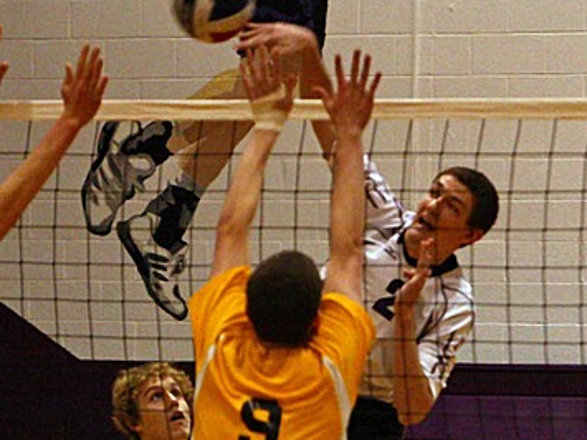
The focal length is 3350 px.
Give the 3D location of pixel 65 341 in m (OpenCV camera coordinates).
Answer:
(-1.42, 0.76, 20.88)

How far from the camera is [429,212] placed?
528 inches

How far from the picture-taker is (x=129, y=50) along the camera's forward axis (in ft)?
68.4

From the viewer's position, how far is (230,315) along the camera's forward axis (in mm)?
10240

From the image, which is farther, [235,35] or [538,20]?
[538,20]

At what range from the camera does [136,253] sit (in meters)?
20.5

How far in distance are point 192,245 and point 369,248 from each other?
6251 mm

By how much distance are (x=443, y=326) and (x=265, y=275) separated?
13.3 ft

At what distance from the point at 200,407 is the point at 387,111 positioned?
9.64 feet

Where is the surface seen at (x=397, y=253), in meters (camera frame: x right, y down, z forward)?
(0.45, 0.15, 14.36)

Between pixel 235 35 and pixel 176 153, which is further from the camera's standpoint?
pixel 176 153

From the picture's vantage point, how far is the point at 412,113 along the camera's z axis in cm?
1284

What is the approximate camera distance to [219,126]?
2050 centimetres

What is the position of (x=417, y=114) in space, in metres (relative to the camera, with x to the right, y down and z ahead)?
(0.48, -0.40, 12.86)

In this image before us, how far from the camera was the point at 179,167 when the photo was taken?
67.9ft

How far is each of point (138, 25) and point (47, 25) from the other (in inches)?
24.7

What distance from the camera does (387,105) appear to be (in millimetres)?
12779

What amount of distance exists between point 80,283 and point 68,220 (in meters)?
0.44

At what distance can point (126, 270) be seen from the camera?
20512mm

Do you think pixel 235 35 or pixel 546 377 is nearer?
pixel 235 35

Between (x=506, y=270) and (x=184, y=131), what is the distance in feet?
7.72
